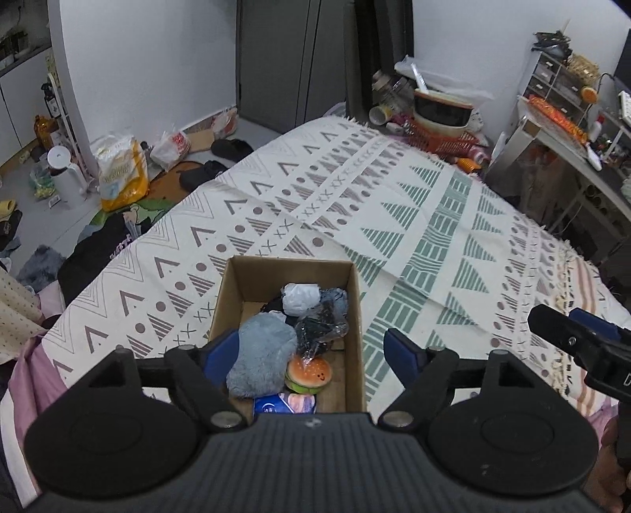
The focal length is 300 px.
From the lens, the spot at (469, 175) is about 25.7 in away.
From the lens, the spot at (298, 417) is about 2.4 in away.
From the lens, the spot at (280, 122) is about 58.5 in away.
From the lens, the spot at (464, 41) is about 28.1 in away.
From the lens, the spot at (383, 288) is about 17.0 in away.
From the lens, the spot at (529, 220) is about 23.1 in away.
